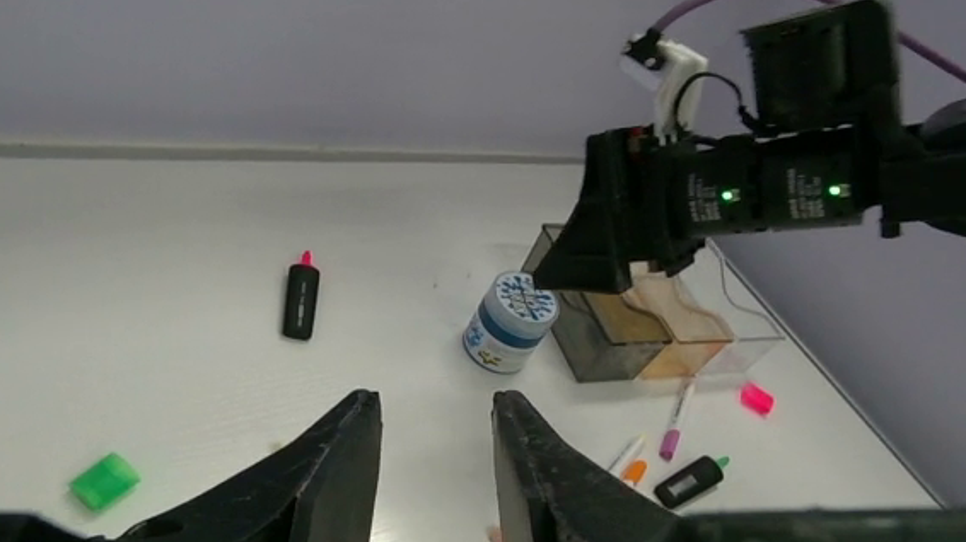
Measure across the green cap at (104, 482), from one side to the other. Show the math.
Real size ≈ 2.5 cm
Opposite edges: (92, 467), (118, 498)
Size in pixels = √((118 - 92)² + (498 - 467)²) = 40 px
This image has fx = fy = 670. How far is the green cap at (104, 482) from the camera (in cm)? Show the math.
Depth = focal length · real size / size in pixels = 670 · 2.5 / 40 = 41.9 cm
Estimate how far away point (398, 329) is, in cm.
59.6
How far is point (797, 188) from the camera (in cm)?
36.9
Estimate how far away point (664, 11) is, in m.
0.831
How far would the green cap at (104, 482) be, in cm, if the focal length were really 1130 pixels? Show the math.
Depth = focal length · real size / size in pixels = 1130 · 2.5 / 40 = 70.6 cm
